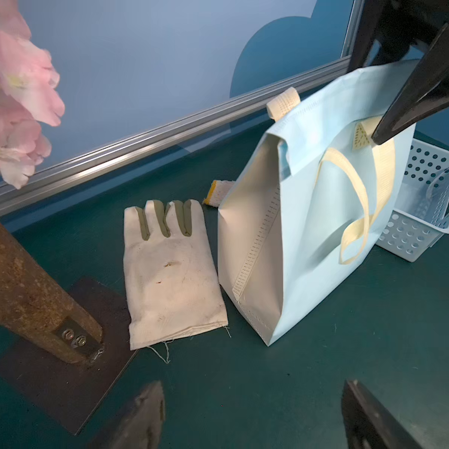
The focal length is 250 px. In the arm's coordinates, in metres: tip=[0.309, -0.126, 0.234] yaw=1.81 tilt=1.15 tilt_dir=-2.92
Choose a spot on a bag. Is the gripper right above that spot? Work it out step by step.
Bag: pixel (307, 204)
Going straight down, the gripper lands at: (250, 435)
Error right in the image: about 0.042 m
Error up in the image: about 0.123 m
Image right, in the arm's axes = (cos(yaw), sin(yaw)) = (cos(1.81), sin(1.81)) = (-0.237, 0.972)
Image up, in the arm's axes = (-sin(yaw), cos(yaw)) = (-0.972, -0.237)
Move = error right * image right + error up * image up = 0.042 * (-0.237, 0.972) + 0.123 * (-0.972, -0.237) = (-0.130, 0.012) m
New position = tip + move = (0.309, -0.126) + (-0.130, 0.012) = (0.179, -0.114) m
Distance to move = sqrt((-0.130)^2 + 0.012^2) = 0.131 m
Lined up (within 0.02 m)? 0.131 >= 0.02, so no
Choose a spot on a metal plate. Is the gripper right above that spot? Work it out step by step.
Metal plate: pixel (65, 388)
Going straight down, the gripper lands at: (250, 435)
Error right in the image: about -0.210 m
Error up in the image: about 0.040 m
Image right, in the arm's axes = (cos(yaw), sin(yaw)) = (cos(1.81), sin(1.81)) = (-0.237, 0.972)
Image up, in the arm's axes = (-sin(yaw), cos(yaw)) = (-0.972, -0.237)
Move = error right * image right + error up * image up = -0.210 * (-0.237, 0.972) + 0.040 * (-0.972, -0.237) = (0.011, -0.214) m
New position = tip + move = (0.309, -0.126) + (0.011, -0.214) = (0.320, -0.340) m
Distance to move = sqrt(0.011^2 + (-0.214)^2) = 0.214 m
Lined up (within 0.02 m)? 0.214 >= 0.02, so no
